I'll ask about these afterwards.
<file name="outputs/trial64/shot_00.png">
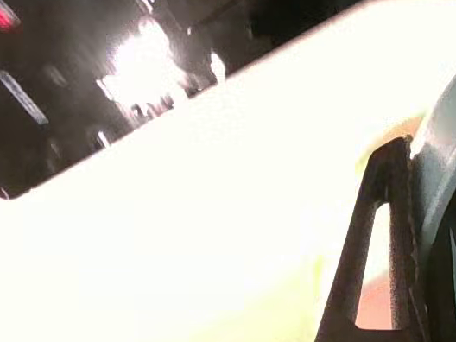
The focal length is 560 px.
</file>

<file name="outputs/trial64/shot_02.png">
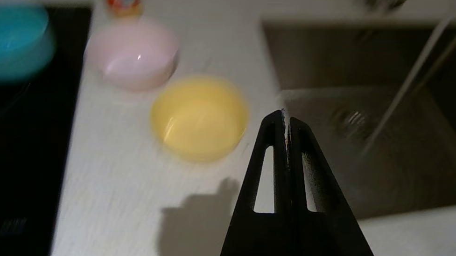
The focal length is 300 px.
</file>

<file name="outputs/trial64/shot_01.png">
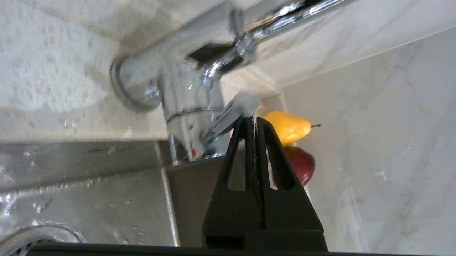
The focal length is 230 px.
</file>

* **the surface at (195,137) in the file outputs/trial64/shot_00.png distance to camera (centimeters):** 27.4
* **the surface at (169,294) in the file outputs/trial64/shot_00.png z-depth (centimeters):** 31.3
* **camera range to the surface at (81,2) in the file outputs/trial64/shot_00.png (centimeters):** 25.3
